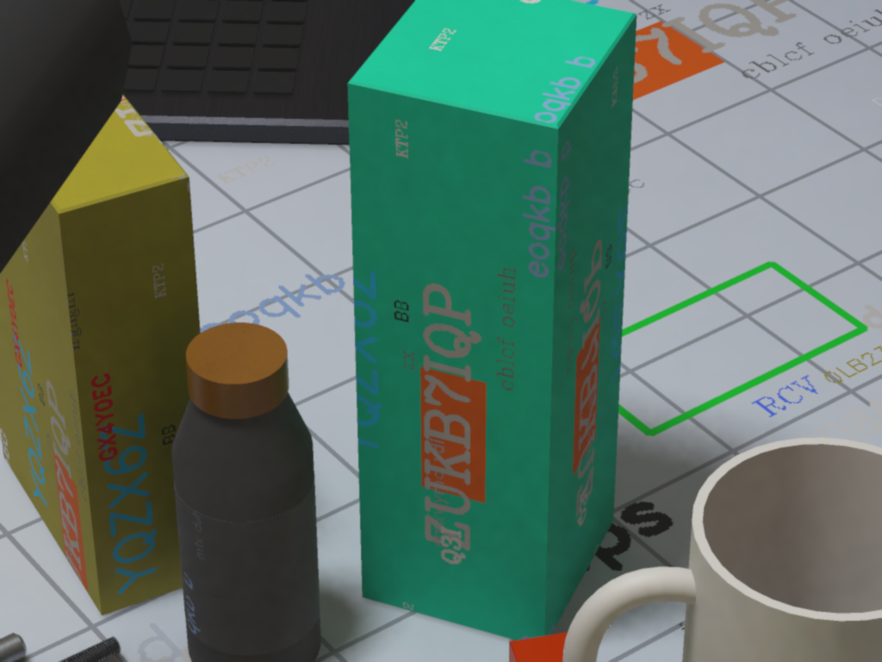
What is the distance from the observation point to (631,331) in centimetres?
100.7

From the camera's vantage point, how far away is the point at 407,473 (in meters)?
0.851

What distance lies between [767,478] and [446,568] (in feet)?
0.387

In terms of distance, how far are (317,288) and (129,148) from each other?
223mm

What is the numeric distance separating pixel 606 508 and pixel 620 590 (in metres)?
0.135

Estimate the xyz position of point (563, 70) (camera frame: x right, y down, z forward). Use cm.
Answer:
(3.5, -7.4, 77.6)

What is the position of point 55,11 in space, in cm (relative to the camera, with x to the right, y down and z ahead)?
(-8.9, -7.4, 62.8)

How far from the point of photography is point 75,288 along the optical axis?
2.646 ft

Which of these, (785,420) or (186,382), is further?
(785,420)

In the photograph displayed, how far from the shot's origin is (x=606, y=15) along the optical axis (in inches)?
31.50

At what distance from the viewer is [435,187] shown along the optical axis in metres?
0.781

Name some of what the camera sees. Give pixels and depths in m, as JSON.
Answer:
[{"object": "bottle", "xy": [245, 503], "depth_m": 0.812}]

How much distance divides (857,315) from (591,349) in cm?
20.5

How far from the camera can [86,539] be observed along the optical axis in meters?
0.873

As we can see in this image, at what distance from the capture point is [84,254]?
0.801m

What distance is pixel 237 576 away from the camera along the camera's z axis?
2.721ft

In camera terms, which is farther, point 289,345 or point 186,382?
point 289,345

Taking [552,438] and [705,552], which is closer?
[705,552]
